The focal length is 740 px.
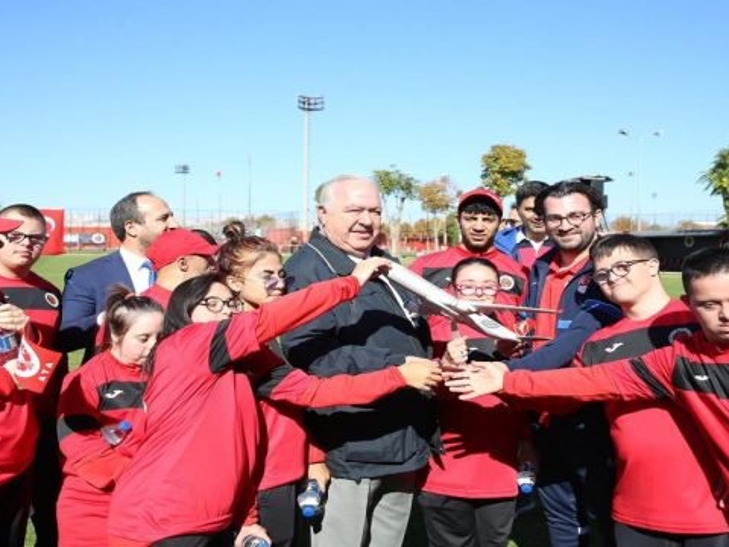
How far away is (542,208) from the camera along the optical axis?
15.4 feet

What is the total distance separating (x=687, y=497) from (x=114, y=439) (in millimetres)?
2668

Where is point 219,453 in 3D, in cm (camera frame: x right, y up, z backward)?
(-61, -76, -312)

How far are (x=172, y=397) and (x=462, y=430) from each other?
1.75m

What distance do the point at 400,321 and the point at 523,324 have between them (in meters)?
1.08

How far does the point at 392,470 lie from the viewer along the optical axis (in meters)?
3.73

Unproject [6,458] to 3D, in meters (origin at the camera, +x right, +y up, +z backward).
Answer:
(-1.74, -0.90, -3.61)

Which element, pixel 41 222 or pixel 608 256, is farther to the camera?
pixel 41 222

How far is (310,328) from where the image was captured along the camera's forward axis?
3725 millimetres

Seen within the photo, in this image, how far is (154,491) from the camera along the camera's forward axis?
118 inches

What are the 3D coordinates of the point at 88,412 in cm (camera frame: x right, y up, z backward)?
(-136, -68, -366)

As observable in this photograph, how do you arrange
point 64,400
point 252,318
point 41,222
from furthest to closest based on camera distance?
1. point 41,222
2. point 64,400
3. point 252,318

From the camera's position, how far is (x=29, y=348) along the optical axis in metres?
3.37

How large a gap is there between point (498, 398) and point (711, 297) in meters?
1.33

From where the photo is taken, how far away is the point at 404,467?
375 cm

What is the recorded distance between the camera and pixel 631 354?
363cm

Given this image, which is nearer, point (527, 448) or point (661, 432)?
point (661, 432)

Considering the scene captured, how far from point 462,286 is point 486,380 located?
2.38ft

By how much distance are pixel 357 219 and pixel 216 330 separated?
111 centimetres

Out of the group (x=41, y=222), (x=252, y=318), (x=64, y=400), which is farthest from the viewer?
(x=41, y=222)

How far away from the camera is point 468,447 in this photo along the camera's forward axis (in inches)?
163

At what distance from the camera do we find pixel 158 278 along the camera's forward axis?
4.64m
